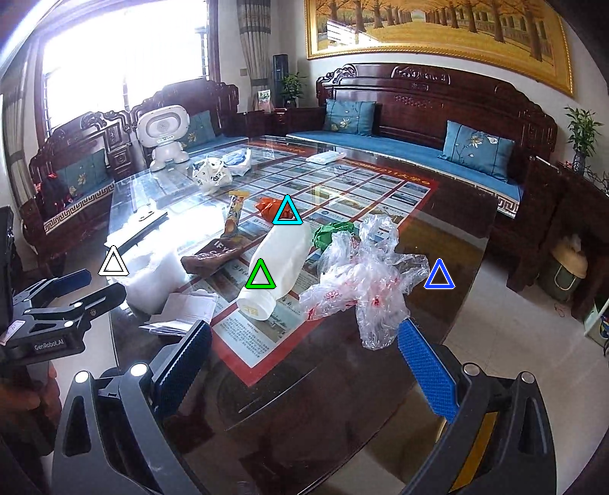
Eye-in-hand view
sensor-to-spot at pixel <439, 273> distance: 301 mm
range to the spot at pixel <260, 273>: 248 mm
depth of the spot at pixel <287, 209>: 410 mm
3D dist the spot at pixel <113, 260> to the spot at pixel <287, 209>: 365 mm
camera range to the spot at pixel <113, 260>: 352 mm
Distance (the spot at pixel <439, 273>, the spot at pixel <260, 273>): 251 mm
